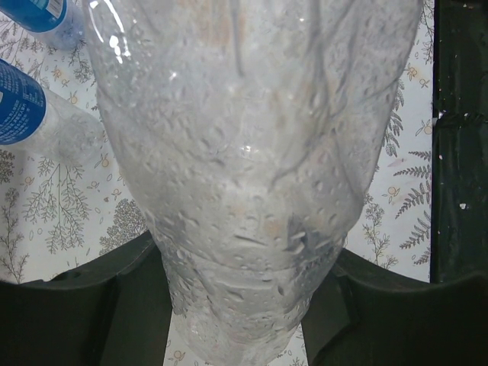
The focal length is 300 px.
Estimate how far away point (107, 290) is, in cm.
6.9
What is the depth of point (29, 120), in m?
0.234
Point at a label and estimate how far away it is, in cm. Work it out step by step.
Position in the image: (23, 98)
Endpoints: (23, 72), (23, 139)
Span in pixels = 139 - 72 = 67 px
Real span ≈ 5.2 cm
Distance from the camera = focal length · real span / span in pixels = 300 · 5.2 / 67 = 23.3 cm
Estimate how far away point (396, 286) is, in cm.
7.2
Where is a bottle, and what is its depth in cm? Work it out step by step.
Position in the image: (41, 123)
Endpoints: (23, 149), (56, 94)
Span in pixels = √((56 - 23)² + (149 - 94)²) = 64 px
Real span ≈ 5.6 cm
Distance from the camera = focal length · real span / span in pixels = 300 · 5.6 / 64 = 26.2 cm
